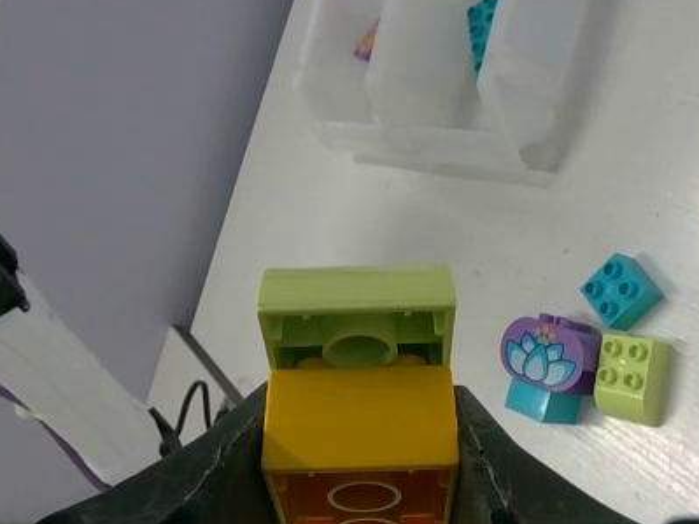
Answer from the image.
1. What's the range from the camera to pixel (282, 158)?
Depth: 764mm.
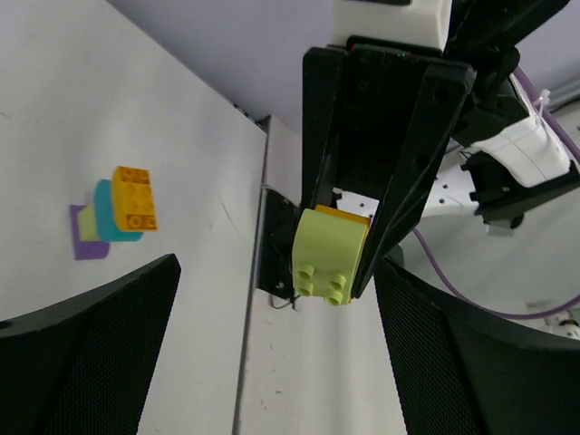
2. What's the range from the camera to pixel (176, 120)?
Depth: 560mm.
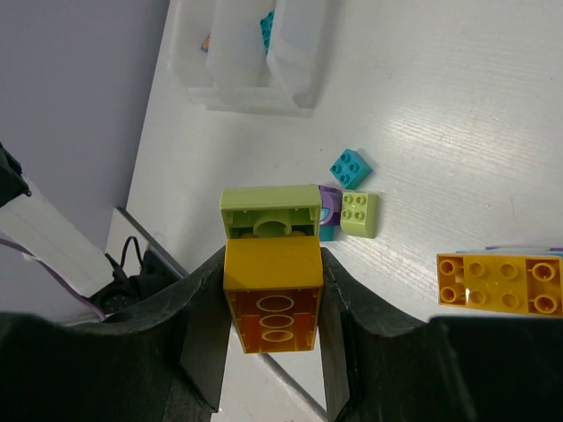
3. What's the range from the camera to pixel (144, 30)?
Depth: 735mm.
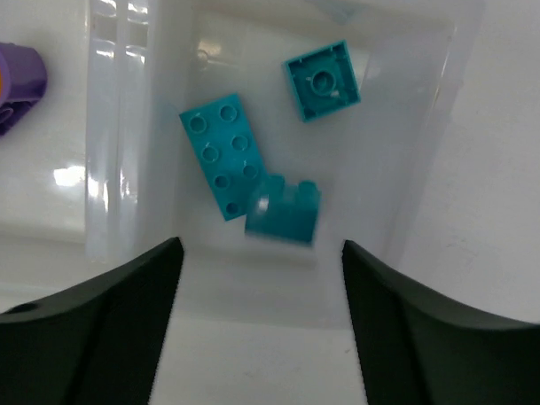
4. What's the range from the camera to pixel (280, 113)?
Depth: 199mm.
